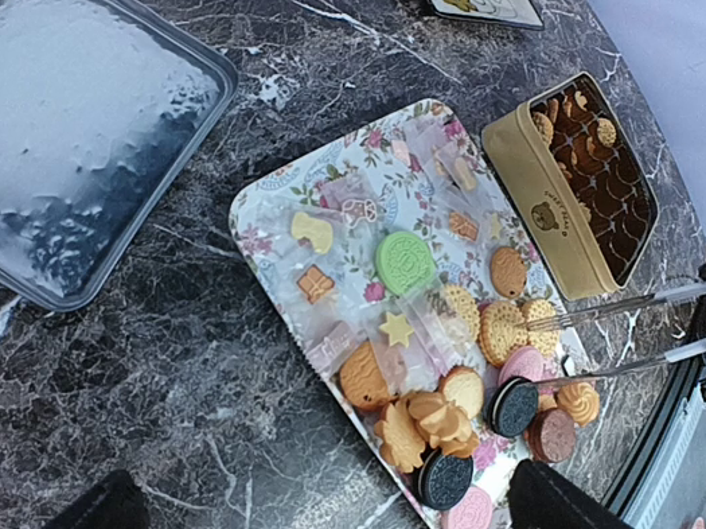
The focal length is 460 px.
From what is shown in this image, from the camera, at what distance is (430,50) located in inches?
15.11

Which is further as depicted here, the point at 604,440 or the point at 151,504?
the point at 604,440

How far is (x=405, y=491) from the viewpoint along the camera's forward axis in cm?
25.8

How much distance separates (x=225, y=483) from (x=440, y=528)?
148 mm

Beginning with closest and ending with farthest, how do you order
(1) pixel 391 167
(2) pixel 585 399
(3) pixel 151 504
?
(3) pixel 151 504
(1) pixel 391 167
(2) pixel 585 399

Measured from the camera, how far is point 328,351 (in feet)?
0.854

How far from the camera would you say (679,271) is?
575 millimetres

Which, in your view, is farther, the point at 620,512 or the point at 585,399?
the point at 620,512

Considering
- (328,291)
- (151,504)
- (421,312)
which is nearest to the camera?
(151,504)

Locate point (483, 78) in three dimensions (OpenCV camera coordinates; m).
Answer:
(0.129, -0.179, 0.414)

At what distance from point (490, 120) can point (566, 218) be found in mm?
116

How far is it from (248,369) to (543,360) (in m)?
0.237

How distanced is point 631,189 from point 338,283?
1.162 ft

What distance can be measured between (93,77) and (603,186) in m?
0.432

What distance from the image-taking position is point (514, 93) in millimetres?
437

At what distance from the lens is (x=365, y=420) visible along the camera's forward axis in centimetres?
26.7

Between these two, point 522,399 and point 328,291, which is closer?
point 328,291

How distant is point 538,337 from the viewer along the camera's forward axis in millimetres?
346

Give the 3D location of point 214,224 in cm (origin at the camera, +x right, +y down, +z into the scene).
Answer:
(-7.8, -2.3, 25.1)

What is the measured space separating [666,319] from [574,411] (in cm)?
28.9

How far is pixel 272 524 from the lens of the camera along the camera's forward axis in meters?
0.228

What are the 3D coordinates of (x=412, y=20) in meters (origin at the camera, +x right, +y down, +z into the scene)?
(0.058, -0.223, 0.384)

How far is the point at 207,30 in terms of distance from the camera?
27.6cm
